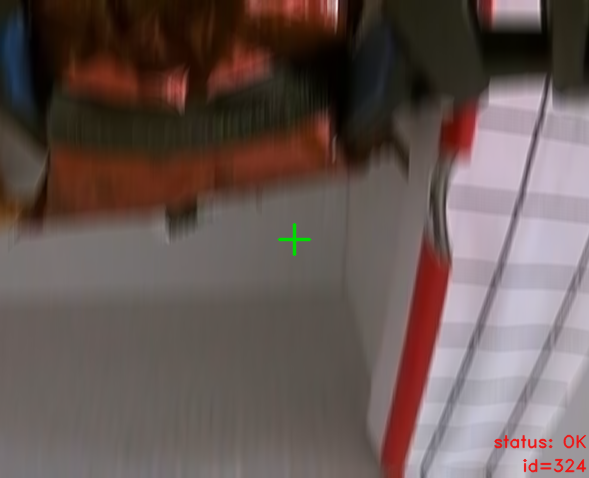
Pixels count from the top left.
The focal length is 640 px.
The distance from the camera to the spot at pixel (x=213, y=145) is 4.8 inches.
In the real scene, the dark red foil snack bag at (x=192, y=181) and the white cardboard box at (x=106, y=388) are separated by 5.2 inches, point to point.
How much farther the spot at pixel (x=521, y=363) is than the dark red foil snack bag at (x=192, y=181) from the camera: 7.8 inches.
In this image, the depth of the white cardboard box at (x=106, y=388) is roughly 9.2 inches.
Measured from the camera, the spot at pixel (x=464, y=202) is 10.8 inches away.
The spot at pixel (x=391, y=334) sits 7.6 inches from the camera.
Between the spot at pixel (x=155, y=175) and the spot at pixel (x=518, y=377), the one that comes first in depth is the spot at pixel (x=155, y=175).
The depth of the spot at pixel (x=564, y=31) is 3.1 inches.
